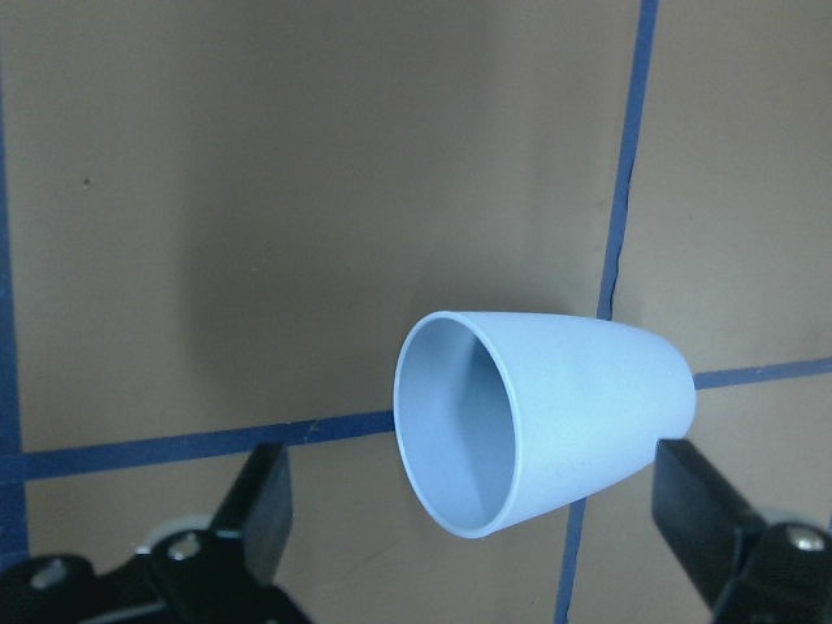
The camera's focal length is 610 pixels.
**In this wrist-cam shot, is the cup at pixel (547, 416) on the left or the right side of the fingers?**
The cup at pixel (547, 416)? right.

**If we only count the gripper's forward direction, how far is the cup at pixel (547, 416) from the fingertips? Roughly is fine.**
Still 3 centimeters.

